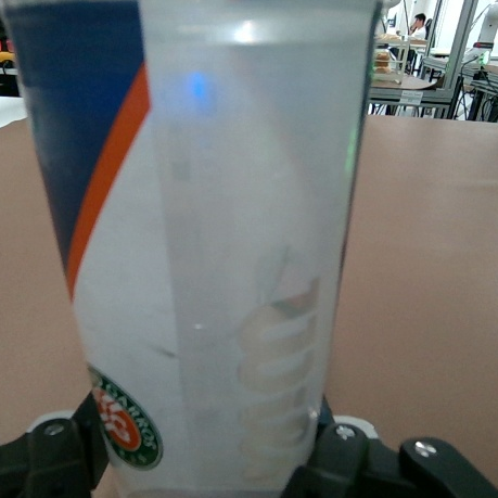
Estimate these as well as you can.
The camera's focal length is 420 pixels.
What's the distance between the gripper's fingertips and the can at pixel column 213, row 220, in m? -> 0.109 m
